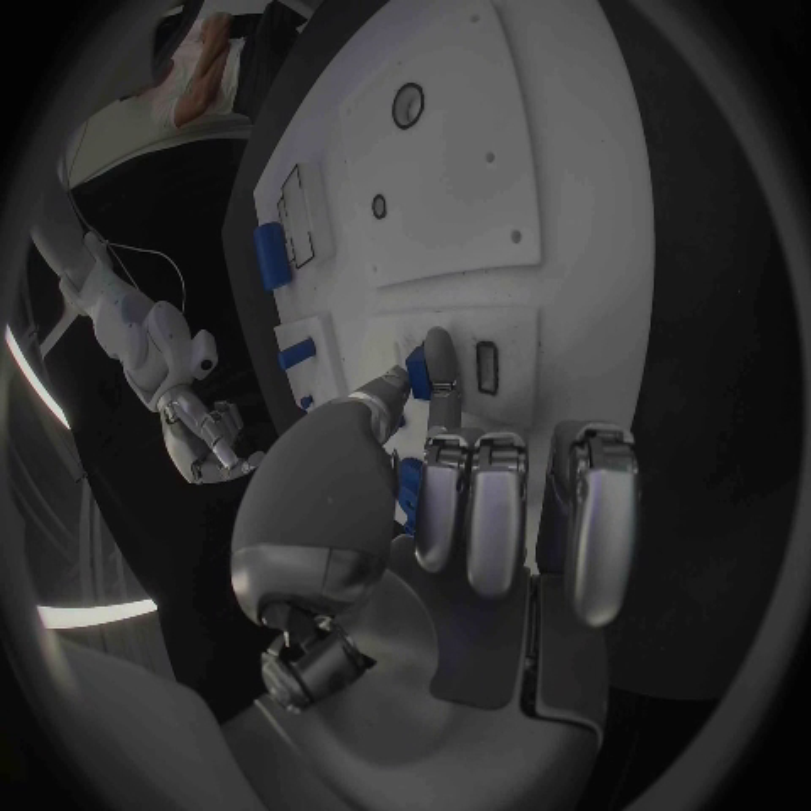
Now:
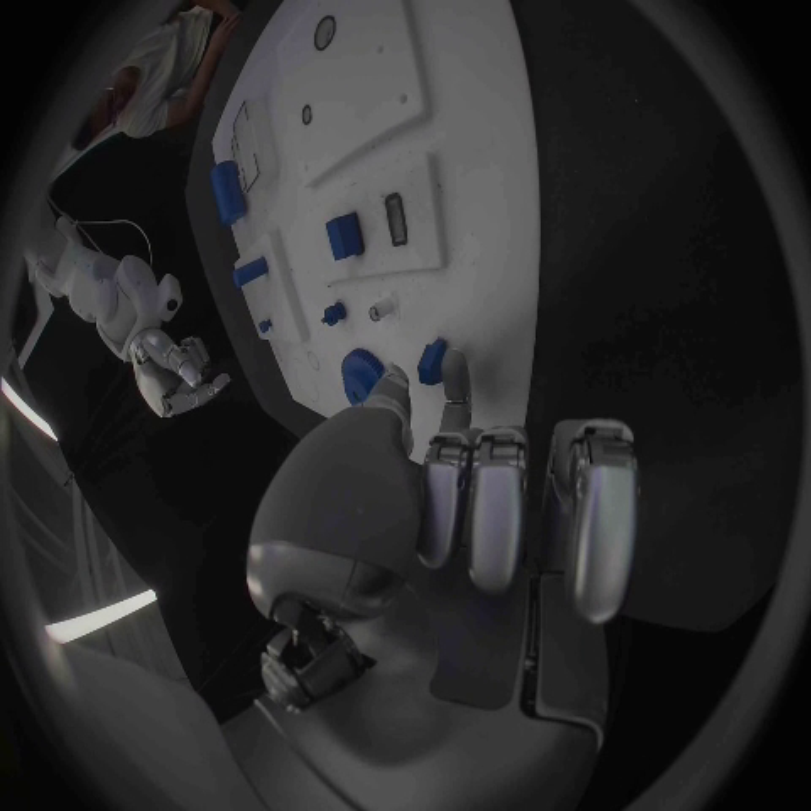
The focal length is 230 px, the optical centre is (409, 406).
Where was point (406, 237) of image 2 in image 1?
[496, 388]
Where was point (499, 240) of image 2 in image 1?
[592, 413]
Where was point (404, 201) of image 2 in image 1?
[500, 354]
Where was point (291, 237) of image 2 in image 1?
[346, 329]
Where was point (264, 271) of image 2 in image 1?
[311, 353]
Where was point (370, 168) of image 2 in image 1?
[457, 294]
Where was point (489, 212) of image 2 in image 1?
[588, 384]
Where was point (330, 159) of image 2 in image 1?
[408, 271]
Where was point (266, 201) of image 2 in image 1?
[316, 280]
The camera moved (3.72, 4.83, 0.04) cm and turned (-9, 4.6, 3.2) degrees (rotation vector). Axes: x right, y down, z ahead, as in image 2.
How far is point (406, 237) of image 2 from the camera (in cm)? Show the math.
Match in image 1: (496, 388)
Lens distortion: too large to triangulate
Depth ≈ 11.6 cm
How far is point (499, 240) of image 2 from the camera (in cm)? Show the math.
Match in image 1: (592, 413)
Lens distortion: too large to triangulate
Depth ≈ 9.7 cm
